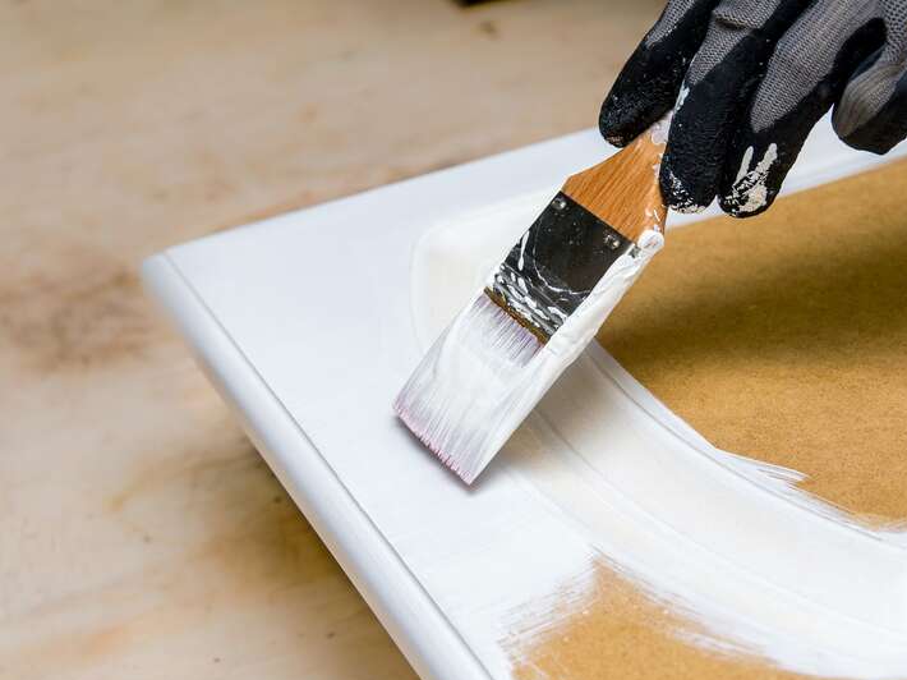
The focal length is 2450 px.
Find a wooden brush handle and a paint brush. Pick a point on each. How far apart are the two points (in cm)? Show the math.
Wooden brush handle: at (626, 185), depth: about 81.8 cm
Paint brush: at (538, 308), depth: about 82.4 cm
Gap in the image plane: about 5.0 cm
Depth gap = 82.4 - 81.8 = 0.6 cm
Distance = sqrt(gap in the image plane^2 + depth gap^2) = sqrt(5.0^2 + 0.6^2) = 5.0 cm
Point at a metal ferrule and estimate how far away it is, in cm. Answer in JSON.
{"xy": [556, 265], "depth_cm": 82.7}
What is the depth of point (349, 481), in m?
0.832
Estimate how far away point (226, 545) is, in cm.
98.6
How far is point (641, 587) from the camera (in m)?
0.784
